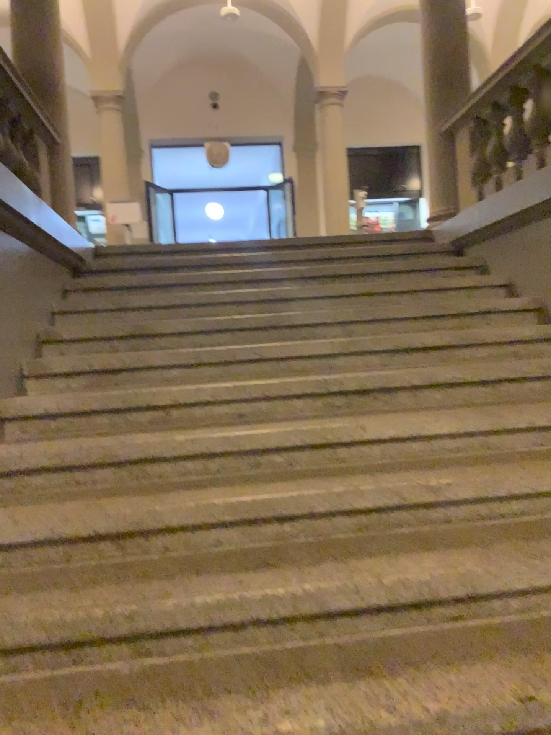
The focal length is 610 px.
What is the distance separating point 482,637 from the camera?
151 cm

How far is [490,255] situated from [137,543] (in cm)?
276

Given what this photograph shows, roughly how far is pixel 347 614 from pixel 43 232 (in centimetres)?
232

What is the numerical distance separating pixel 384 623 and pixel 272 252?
117 inches

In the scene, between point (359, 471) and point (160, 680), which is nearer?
point (160, 680)

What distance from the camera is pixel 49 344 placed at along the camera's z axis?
2.94m

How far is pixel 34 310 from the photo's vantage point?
3037mm

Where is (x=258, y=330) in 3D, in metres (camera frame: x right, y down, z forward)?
(-0.08, -0.15, 3.14)

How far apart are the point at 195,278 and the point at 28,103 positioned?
1.56 metres

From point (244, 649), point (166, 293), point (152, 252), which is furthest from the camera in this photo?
point (152, 252)

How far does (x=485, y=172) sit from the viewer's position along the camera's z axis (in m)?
4.34

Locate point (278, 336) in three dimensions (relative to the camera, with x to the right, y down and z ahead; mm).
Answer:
(21, -118, 3070)

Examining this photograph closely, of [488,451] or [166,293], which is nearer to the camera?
[488,451]

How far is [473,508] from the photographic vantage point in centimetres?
196

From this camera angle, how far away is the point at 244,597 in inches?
61.3

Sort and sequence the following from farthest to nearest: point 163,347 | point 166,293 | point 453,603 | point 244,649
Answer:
1. point 166,293
2. point 163,347
3. point 453,603
4. point 244,649

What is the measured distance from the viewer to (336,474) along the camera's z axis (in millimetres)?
2064

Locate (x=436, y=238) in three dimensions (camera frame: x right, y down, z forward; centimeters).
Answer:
(112, -84, 423)

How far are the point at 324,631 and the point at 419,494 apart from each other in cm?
59

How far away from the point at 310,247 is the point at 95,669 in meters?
3.30

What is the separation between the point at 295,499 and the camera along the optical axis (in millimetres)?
1907

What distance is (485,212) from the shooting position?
3549mm

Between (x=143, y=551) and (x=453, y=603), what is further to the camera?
(x=143, y=551)
